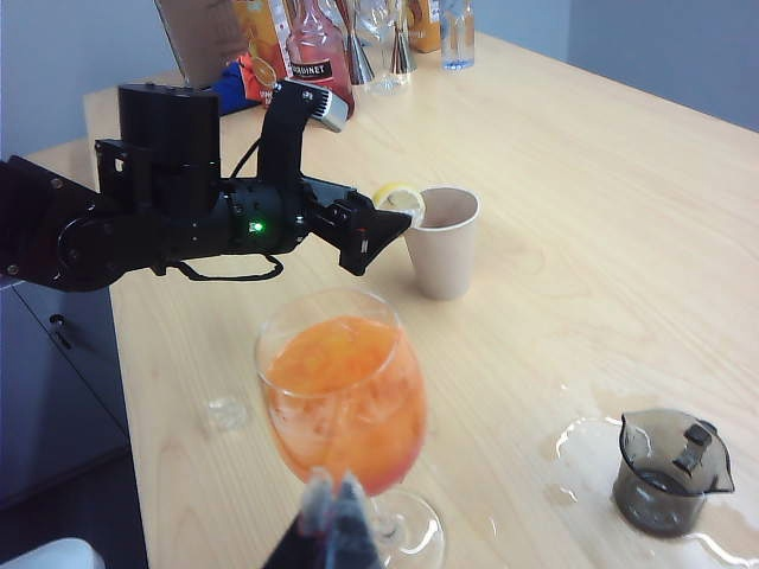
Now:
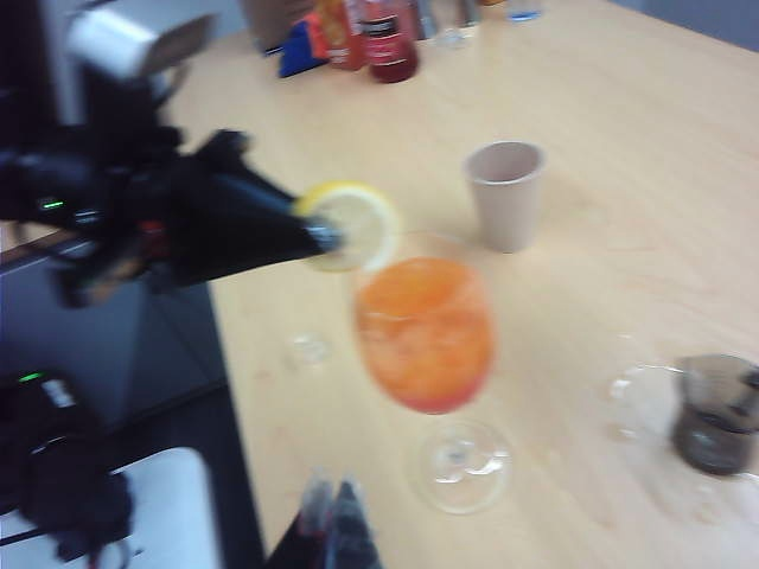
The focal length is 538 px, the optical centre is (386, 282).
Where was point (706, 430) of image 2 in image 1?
[650, 491]
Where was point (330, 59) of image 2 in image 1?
[263, 100]
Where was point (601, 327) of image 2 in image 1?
[540, 379]
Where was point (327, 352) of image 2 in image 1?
[249, 414]
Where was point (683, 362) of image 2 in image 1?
[624, 415]
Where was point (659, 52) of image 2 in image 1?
[585, 103]
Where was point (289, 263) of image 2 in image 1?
[209, 315]
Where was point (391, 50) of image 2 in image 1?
hidden
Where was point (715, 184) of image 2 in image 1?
[644, 230]
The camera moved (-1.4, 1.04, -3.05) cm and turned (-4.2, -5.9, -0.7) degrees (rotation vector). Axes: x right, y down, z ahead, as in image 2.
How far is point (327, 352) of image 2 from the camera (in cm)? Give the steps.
Same point in image 1: (249, 414)
Lens distortion: small
Without the rotation = (249, 414) rotated by (4.2, 5.9, 0.7) degrees = (307, 369)
Disparity in x = 307 - 327 = -20 px
Pixels from centre = 307 - 386 = -79 px
Depth = (focal length · move right - pixels from centre · move ahead) / disparity = (538 · (-1.4) - (-79) · (-3.05)) / (-20) = (-753.2 - 240.95) / (-20) = -994.15 / (-20) = 49.7 cm
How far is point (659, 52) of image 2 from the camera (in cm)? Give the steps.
Same point in image 1: (585, 103)
Lens distortion: small
Without the rotation = (585, 103) rotated by (4.2, 5.9, 0.7) degrees = (660, 51)
Disparity in x = 660 - 659 = 1 px, too small to triangulate
Depth by eye ≈ 79.3 cm
